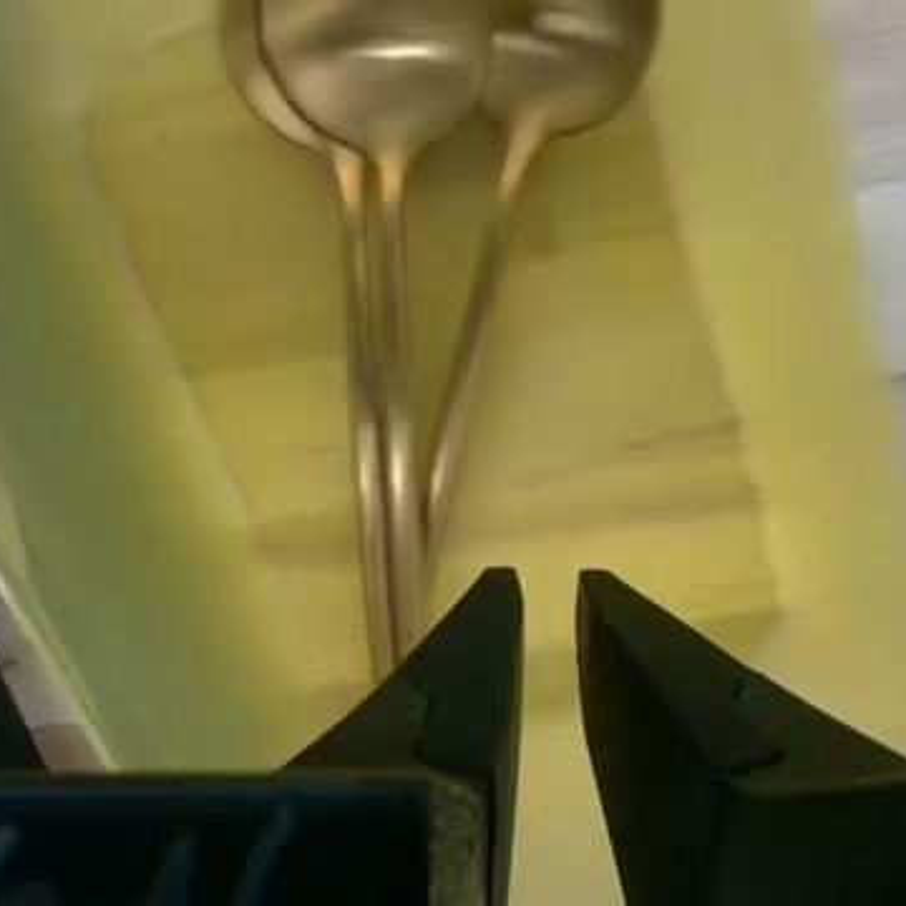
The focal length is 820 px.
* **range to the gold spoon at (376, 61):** 132mm
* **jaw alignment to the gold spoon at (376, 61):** 26mm left, 71mm up
